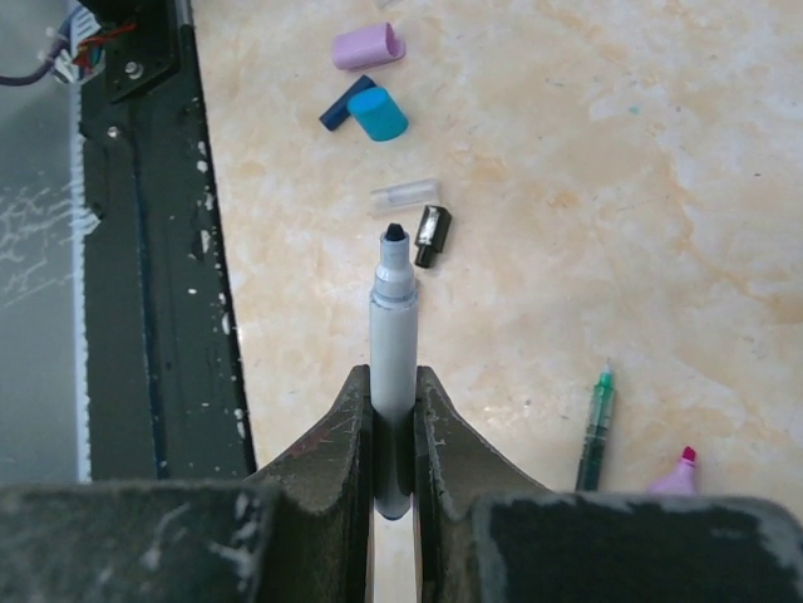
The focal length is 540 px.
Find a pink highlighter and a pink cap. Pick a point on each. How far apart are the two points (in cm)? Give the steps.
Pink highlighter: pixel (676, 483), depth ≈ 21.9 cm
Pink cap: pixel (366, 47), depth ≈ 33.9 cm
Offset across the image ≈ 27.1 cm
Depth offset = 33.9 − 21.9 = 12.0 cm
Straight-line distance = √(offset across the image² + depth offset²) = √(27.1² + 12.0²) = 29.6 cm
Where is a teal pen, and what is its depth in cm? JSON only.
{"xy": [591, 457], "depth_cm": 23.6}
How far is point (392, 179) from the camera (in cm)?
32.6
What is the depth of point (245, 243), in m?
0.355
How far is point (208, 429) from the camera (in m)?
0.323
